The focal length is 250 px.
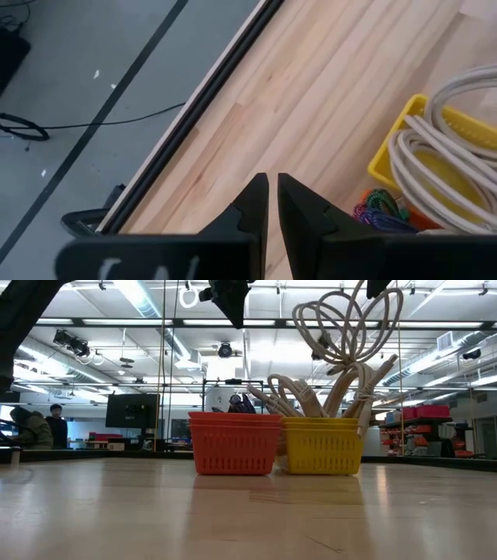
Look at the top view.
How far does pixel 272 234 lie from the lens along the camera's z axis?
38.3 centimetres

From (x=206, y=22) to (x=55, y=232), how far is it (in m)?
1.548

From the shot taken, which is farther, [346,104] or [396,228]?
[346,104]

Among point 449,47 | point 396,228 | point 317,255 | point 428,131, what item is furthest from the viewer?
point 449,47

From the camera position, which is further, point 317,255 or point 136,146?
point 136,146

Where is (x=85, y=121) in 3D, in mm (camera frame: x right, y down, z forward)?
(-1043, -135, 1577)

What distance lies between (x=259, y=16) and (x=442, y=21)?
28.5cm

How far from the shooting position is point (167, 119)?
143.5cm

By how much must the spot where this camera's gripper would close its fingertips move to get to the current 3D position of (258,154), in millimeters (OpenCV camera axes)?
(2, 1, 300)

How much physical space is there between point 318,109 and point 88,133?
1.609m

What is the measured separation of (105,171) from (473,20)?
165.6cm

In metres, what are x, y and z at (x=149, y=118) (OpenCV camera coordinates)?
(-0.591, -0.139, 1.466)

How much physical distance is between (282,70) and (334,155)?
165mm

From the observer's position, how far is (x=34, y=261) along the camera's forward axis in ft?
4.881

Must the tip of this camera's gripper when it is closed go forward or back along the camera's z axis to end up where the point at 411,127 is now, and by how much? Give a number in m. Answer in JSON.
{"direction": "forward", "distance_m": 0.168}

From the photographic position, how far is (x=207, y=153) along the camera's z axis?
432 mm

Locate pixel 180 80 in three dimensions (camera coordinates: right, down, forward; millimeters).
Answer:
(-409, -356, 1466)

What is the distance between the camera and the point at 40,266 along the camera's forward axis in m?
1.470

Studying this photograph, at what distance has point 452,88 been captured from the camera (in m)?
0.254

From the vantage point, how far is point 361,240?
42mm

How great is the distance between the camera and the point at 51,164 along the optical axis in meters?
1.585

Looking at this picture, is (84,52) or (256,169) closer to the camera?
(256,169)

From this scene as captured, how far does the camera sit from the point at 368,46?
0.396 m

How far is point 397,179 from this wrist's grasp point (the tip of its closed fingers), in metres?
0.225

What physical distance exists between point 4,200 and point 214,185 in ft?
6.523

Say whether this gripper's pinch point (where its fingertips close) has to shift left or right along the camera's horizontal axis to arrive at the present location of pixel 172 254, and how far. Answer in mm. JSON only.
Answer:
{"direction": "left", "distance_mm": 21}

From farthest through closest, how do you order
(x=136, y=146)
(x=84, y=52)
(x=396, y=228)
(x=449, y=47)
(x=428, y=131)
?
(x=84, y=52) → (x=136, y=146) → (x=449, y=47) → (x=428, y=131) → (x=396, y=228)
